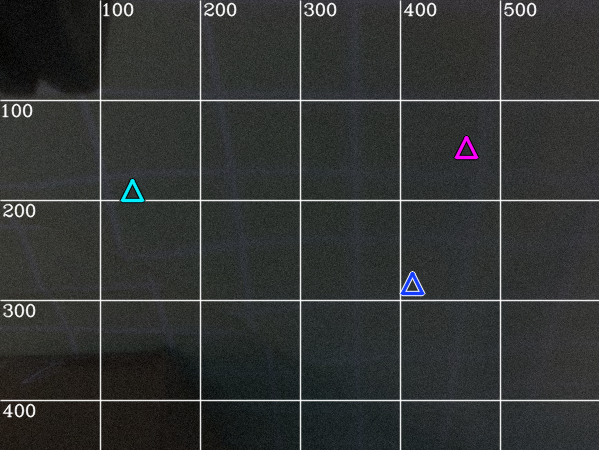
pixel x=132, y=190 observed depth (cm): 33.1
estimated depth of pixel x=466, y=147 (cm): 30.4
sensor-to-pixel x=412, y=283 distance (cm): 36.8
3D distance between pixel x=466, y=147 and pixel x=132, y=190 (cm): 13.0
